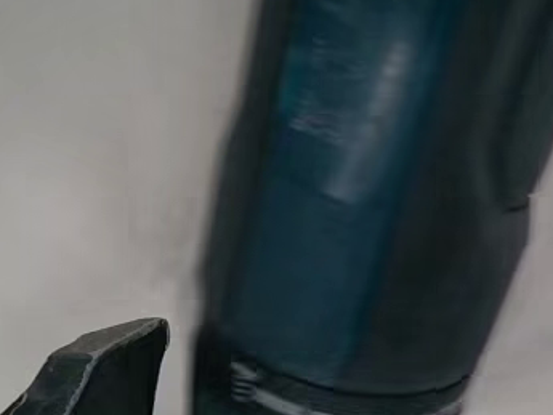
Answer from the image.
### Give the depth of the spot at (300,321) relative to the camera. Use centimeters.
7.1 cm.

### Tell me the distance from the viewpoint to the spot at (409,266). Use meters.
0.069 m.

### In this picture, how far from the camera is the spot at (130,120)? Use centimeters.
10.1 cm.

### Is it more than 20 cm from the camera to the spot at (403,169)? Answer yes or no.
No.

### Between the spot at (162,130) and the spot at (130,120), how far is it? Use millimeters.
5 mm.

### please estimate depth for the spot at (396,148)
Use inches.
2.5 in.

